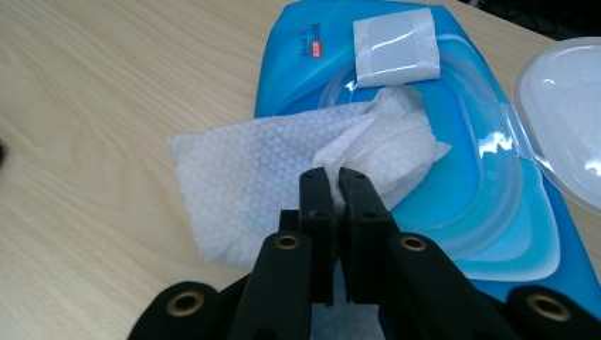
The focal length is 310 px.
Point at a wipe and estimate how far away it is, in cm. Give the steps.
Position in the image: (397, 55)
Opposite edges: (355, 55), (435, 42)
Span in pixels = sqrt((435 - 355)^2 + (55 - 42)^2) = 81 px
Real span: about 3.8 cm
Depth = focal length * real span / span in pixels = 310 * 3.8 / 81 = 14.5 cm
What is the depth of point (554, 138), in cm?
12.8
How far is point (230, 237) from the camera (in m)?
0.125
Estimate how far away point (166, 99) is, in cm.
21.3
